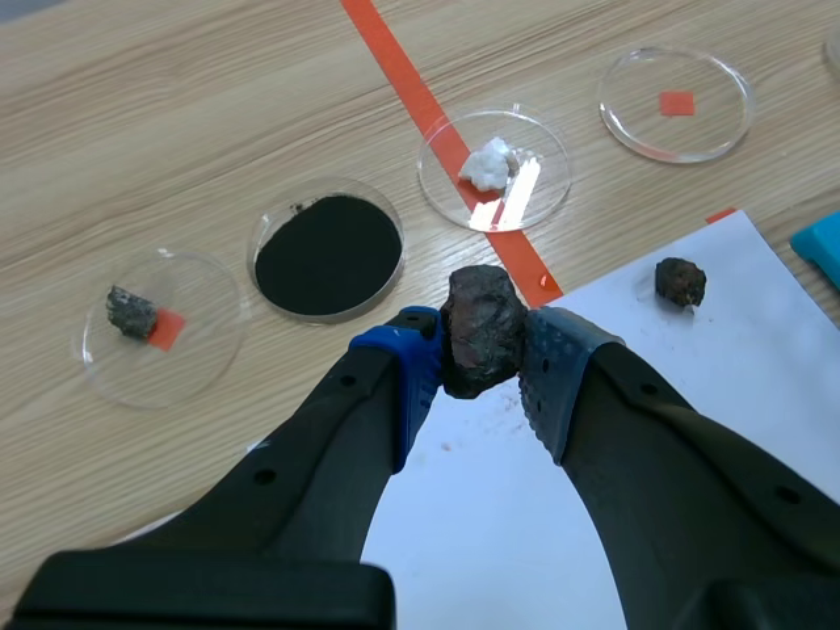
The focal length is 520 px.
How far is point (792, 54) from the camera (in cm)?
33.9
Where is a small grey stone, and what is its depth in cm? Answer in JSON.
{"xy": [127, 311], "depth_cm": 26.5}
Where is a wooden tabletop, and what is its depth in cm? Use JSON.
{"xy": [196, 118], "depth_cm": 34.1}
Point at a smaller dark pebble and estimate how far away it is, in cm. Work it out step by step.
Position in the image: (681, 278)
Endpoints: (681, 259), (681, 306)
Size in pixels = 306 - 259 = 47 px
True size ≈ 2.5 cm
Distance = focal length × true size / size in pixels = 520 × 2.5 / 47 = 27.7 cm
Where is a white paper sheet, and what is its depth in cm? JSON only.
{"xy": [525, 524], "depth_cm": 23.7}
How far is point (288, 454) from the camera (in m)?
0.08
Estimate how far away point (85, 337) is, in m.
0.28
